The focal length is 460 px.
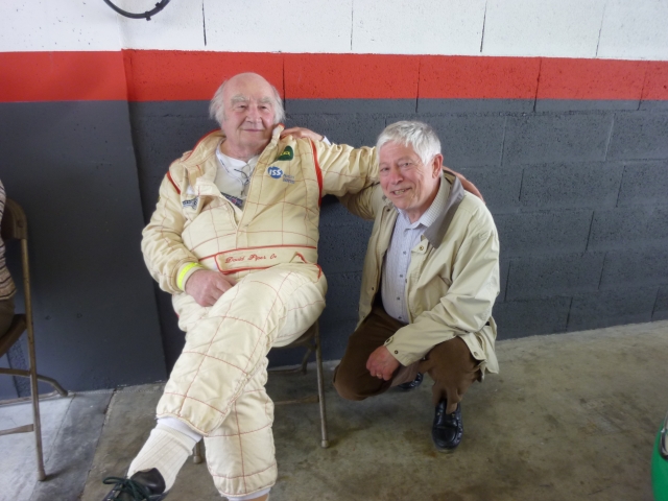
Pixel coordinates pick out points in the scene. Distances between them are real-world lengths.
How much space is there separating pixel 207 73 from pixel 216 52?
0.29 ft

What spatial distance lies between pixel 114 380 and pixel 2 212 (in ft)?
2.89

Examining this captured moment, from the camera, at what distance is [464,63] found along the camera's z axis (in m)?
2.04

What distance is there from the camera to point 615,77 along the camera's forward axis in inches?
88.2

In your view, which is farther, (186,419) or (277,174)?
(277,174)

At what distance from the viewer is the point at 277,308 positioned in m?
1.41

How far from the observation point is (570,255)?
2467 mm

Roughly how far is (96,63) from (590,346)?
8.78 ft

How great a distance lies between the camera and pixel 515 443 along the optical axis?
1782 mm

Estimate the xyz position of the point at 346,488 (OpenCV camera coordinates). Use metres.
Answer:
(0.04, 0.82, 1.58)

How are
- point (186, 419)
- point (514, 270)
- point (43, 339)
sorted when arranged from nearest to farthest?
point (186, 419), point (43, 339), point (514, 270)

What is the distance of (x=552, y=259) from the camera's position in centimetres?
245

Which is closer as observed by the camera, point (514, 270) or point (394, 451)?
point (394, 451)

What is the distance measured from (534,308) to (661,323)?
34.7 inches

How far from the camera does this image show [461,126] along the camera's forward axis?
2.12m

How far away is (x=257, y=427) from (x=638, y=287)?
239 centimetres

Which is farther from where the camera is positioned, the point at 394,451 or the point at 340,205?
the point at 340,205

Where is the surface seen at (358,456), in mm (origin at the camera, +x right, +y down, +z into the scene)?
(92, 772, 1721)

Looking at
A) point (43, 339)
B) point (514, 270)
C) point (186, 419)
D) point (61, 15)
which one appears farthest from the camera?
point (514, 270)

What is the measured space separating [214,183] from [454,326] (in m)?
1.02

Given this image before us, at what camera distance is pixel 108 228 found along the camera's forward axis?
1887 millimetres

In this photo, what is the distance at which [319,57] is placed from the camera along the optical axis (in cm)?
189

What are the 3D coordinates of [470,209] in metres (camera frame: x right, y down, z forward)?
(0.46, -0.14, 1.57)
